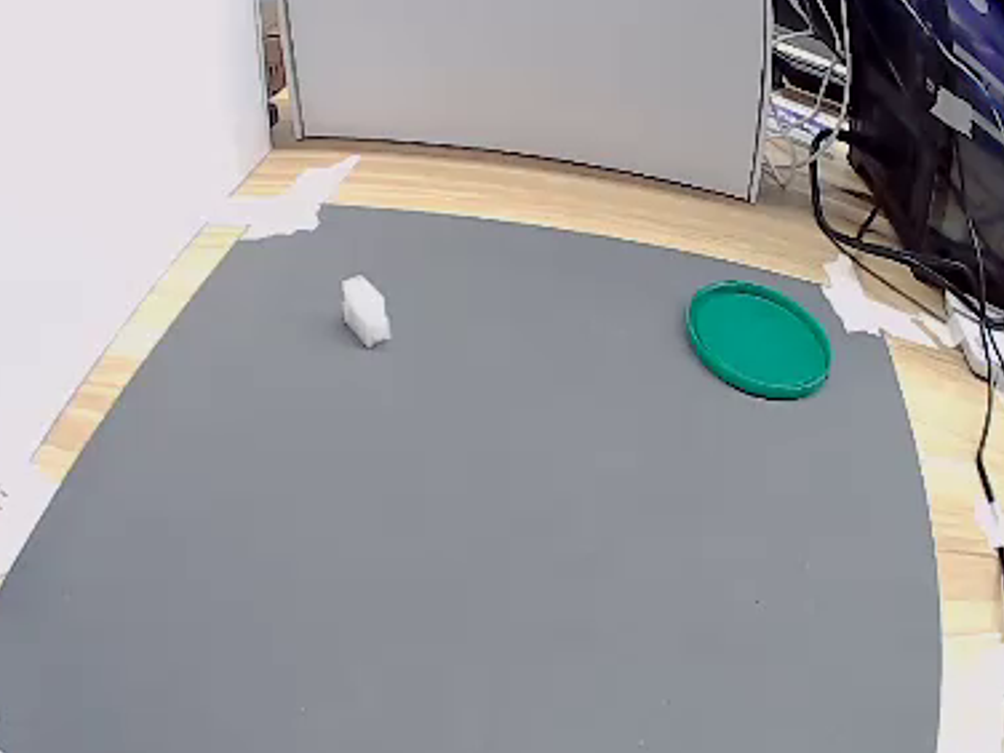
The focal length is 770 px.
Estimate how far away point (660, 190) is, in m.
0.455
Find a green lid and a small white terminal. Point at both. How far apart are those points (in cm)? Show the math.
Green lid: at (762, 343), depth: about 33.5 cm
Small white terminal: at (367, 308), depth: about 34.5 cm
Offset in the image plane: about 19.8 cm
Depth offset = 34.5 - 33.5 = 1.0 cm
Straight-line distance = sqrt(offset in the image plane^2 + depth offset^2) = sqrt(19.8^2 + 1.0^2) = 19.8 cm
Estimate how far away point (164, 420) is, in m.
0.331
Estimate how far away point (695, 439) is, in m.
0.298
